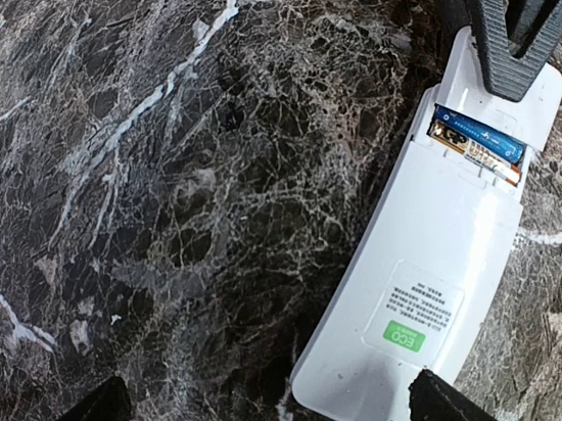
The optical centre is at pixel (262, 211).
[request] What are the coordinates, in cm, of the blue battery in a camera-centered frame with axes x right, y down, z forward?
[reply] 9.7, -2.7, 11.8
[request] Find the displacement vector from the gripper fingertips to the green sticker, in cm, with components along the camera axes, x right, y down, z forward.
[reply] 4.4, -1.2, 1.7
